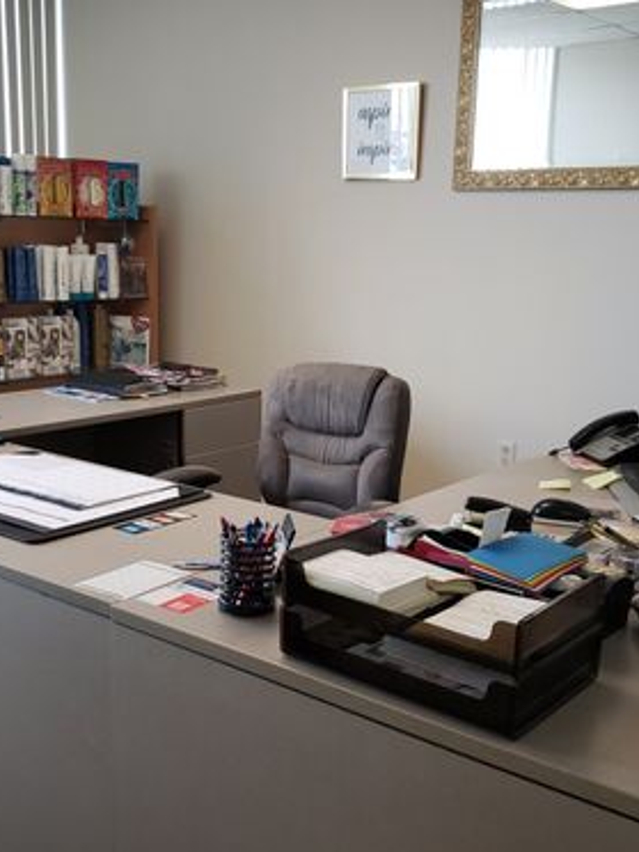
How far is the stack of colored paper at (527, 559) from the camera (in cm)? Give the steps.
Edge pixels: (468, 568), (585, 555)
Actual size ≈ 17.2 cm
Size in the image = √((585 - 468)² + (568 - 555)²) = 118 px
Focal length ≈ 960 px
Depth = focal length · actual size / size in the image = 960 · 17.2 / 118 = 139.9 cm
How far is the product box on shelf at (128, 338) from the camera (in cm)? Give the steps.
Edge pixels: (130, 315), (130, 368)
Actual size ≈ 26.6 cm
Size in the image = 368 - 315 = 53 px
Depth = focal length · actual size / size in the image = 960 · 26.6 / 53 = 481.8 cm
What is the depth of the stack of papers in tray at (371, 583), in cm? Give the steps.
Edge pixels: (309, 559), (443, 601)
Actual size ≈ 18.9 cm
Size in the image = √((443 - 309)² + (601 - 559)²) = 140 px
Depth = focal length · actual size / size in the image = 960 · 18.9 / 140 = 129.6 cm
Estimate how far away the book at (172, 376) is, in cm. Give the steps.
Edge pixels: (137, 375), (224, 375)
Actual size ≈ 33.6 cm
Size in the image = 224 - 137 = 87 px
Depth = focal length · actual size / size in the image = 960 · 33.6 / 87 = 370.8 cm
